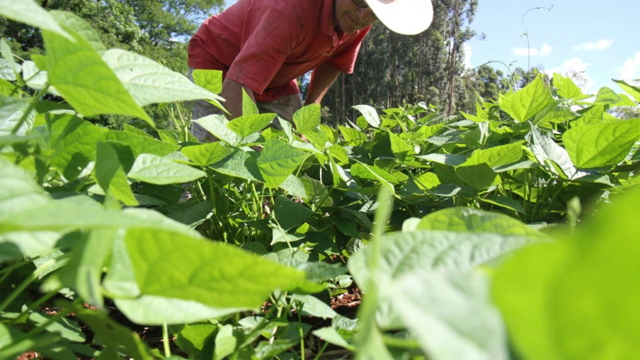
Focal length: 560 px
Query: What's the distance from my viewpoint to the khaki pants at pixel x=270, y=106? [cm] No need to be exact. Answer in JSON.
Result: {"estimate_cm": 194}
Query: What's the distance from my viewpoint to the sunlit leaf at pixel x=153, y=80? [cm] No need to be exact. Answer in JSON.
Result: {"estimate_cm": 48}
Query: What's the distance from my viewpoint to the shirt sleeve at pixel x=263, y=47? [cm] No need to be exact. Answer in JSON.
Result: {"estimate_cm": 148}
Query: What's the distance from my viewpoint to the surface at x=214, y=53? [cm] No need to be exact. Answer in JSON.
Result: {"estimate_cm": 175}
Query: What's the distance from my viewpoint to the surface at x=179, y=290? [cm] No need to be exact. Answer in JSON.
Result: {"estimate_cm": 40}
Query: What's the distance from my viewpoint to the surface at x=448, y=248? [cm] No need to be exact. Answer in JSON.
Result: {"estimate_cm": 39}
